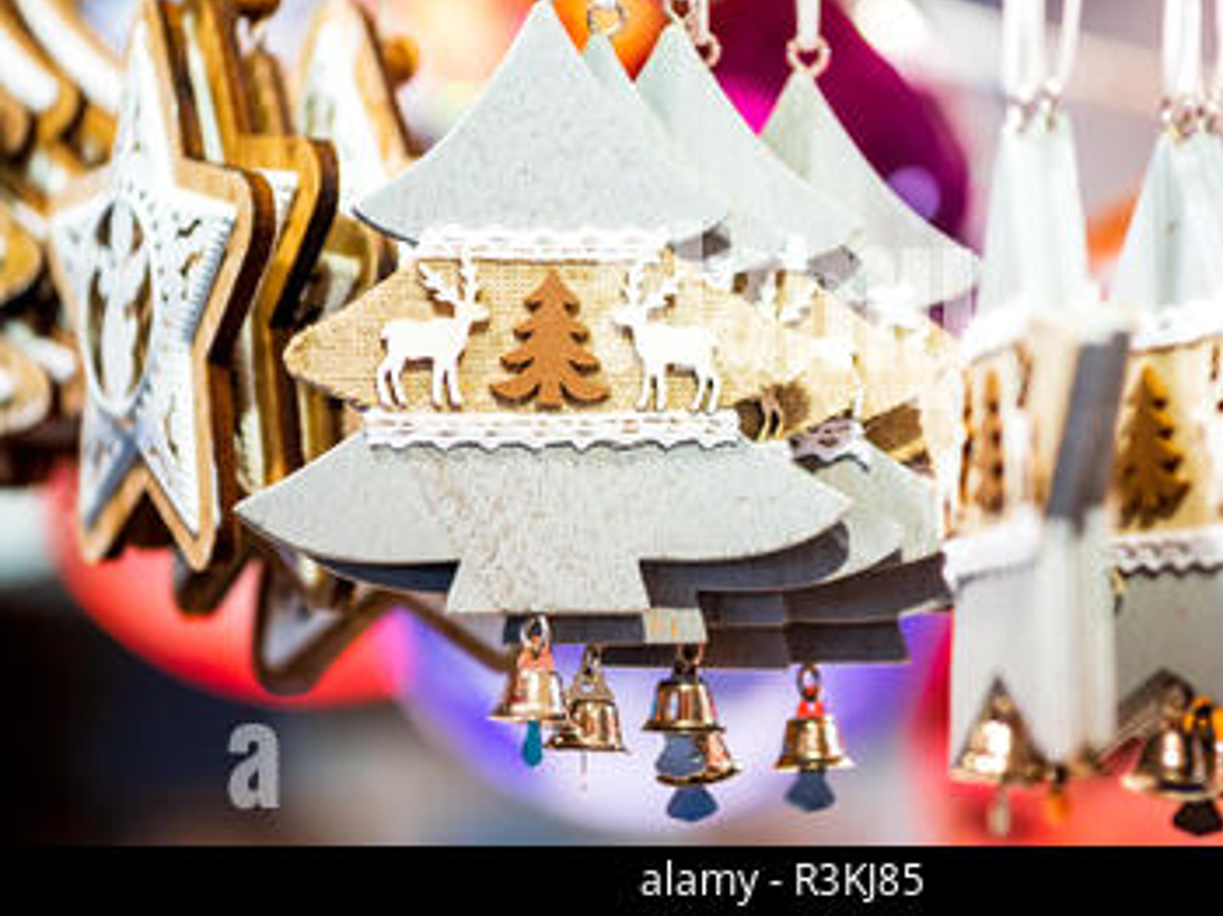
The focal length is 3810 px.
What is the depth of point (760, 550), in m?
0.608
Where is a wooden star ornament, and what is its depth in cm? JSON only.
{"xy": [155, 305], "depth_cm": 69.0}
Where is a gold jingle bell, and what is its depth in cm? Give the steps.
Location: (588, 711)
Edges: (588, 749), (592, 648)
Span in the image = sqrt((592 - 588)^2 + (749 - 648)^2) = 101 px
Real span ≈ 1.7 cm
Depth = focal length * real span / span in the image = 3810 * 1.7 / 101 = 64.1 cm
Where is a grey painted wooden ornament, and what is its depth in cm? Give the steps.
Location: (539, 515)
Edges: (246, 515), (840, 515)
Span in the image = 840 - 246 = 594 px
Real span ≈ 9.5 cm
Depth = focal length * real span / span in the image = 3810 * 9.5 / 594 = 60.9 cm
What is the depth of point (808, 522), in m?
0.607
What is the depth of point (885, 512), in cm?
63.9
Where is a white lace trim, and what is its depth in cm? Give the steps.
Location: (550, 428)
Edges: (365, 431), (739, 428)
Span in the image = sqrt((739 - 365)^2 + (431 - 428)^2) = 374 px
Real span ≈ 6.0 cm
Depth = focal length * real span / span in the image = 3810 * 6.0 / 374 = 61.1 cm
